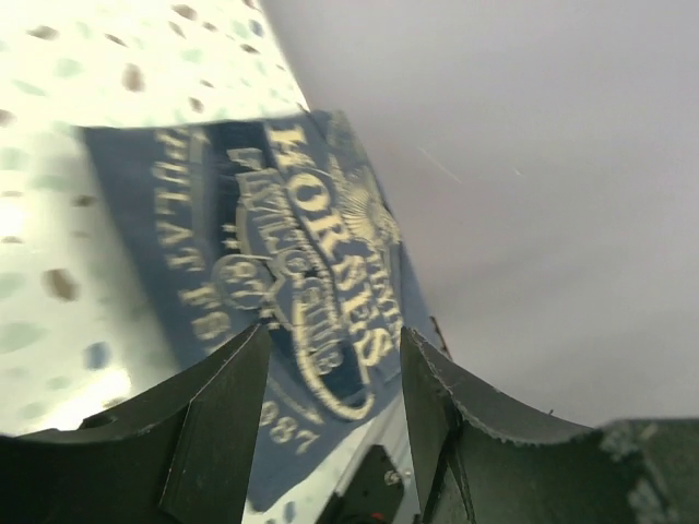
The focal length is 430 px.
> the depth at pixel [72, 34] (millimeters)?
269 millimeters.
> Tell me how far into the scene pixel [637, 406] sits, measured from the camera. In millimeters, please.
490 millimeters.
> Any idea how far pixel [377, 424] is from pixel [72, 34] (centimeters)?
41.3 centimeters.
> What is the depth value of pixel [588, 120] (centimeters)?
38.0 centimeters.
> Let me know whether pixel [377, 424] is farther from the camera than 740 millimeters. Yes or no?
No.
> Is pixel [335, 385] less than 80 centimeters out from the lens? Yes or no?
Yes.
